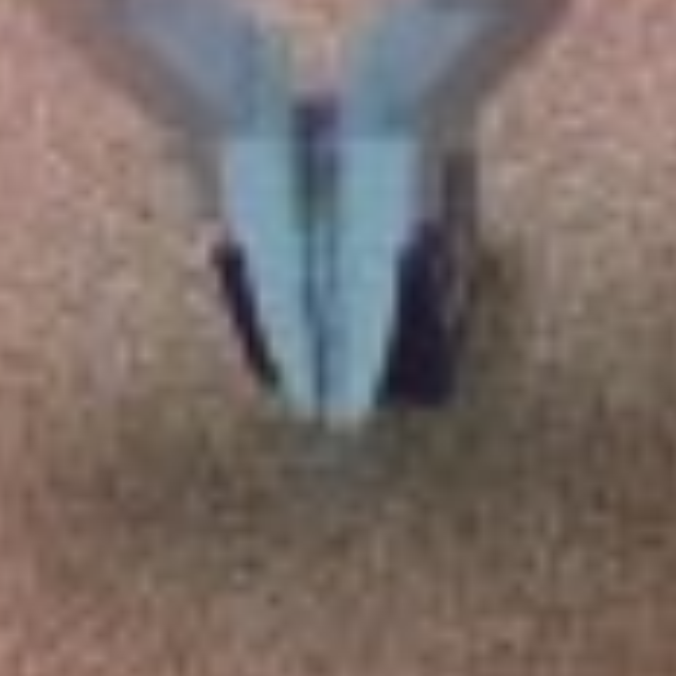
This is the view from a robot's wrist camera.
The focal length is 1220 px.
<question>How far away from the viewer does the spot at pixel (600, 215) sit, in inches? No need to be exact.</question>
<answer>9</answer>
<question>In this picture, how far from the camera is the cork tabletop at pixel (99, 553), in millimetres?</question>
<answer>198</answer>
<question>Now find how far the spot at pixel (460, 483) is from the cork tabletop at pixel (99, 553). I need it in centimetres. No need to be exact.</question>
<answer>6</answer>
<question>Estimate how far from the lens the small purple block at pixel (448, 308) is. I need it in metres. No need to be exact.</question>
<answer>0.19</answer>
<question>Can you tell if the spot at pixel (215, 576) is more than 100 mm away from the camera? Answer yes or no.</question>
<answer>yes</answer>
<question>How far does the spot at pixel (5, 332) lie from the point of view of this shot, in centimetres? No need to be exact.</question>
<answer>23</answer>
